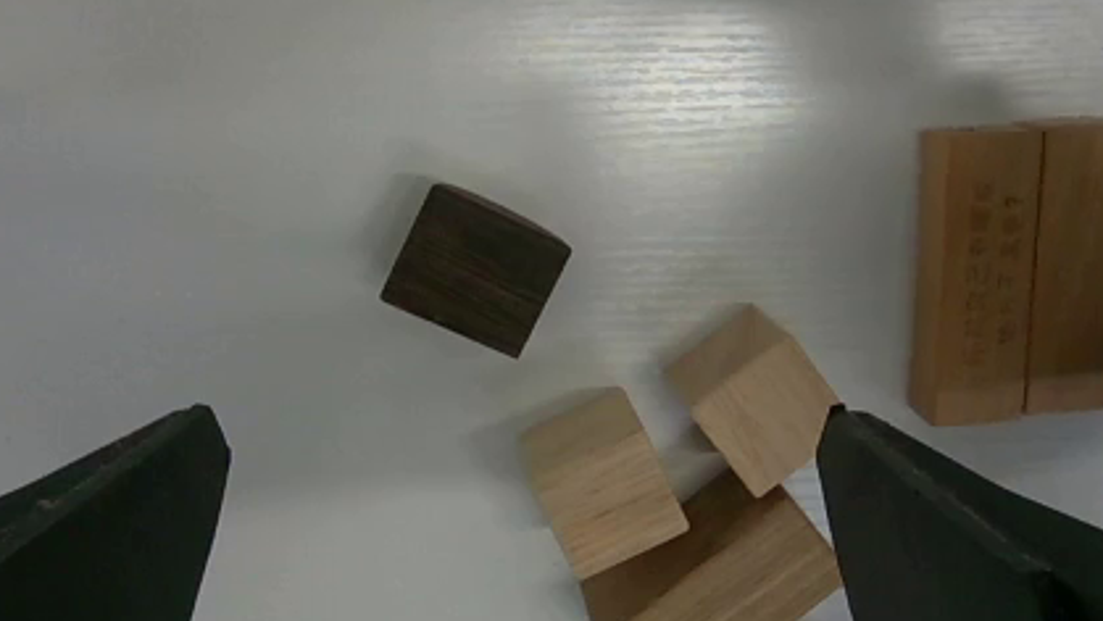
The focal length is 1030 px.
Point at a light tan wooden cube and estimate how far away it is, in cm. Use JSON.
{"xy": [590, 459], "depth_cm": 23.8}
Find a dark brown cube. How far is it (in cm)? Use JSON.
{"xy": [475, 272], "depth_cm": 23.5}
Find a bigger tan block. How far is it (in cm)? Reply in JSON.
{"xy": [691, 609], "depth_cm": 25.0}
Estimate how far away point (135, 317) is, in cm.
24.6
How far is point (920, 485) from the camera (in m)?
0.107
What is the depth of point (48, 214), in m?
0.237
